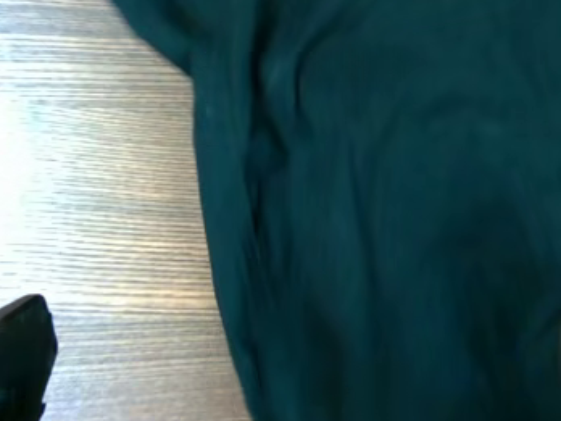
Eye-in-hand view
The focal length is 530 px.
Looking at the image, how far left or right of the fingertips is the dark cloth at [511, 104]?
A: right 0.117 m
B: left 0.117 m
A
What is the depth value of the dark cloth at [511, 104]?
A: 0.303 m
B: 0.886 m
C: 0.518 m
D: 0.178 m
A
